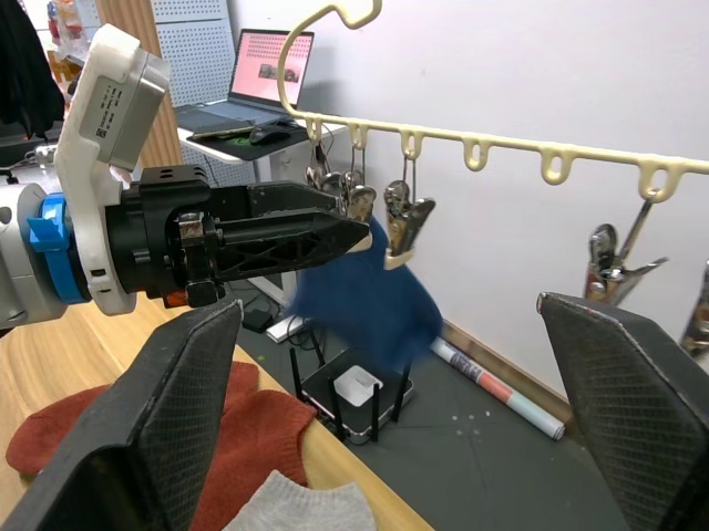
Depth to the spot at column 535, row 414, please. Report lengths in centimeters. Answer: 106.6 cm
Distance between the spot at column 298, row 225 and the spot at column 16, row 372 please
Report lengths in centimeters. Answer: 39.9 cm
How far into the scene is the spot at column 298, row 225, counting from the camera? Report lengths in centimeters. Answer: 18.9 cm
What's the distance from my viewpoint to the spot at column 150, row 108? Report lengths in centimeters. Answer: 15.8 cm
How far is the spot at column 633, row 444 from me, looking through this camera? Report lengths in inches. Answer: 2.8 in
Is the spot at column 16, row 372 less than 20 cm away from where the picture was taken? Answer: No
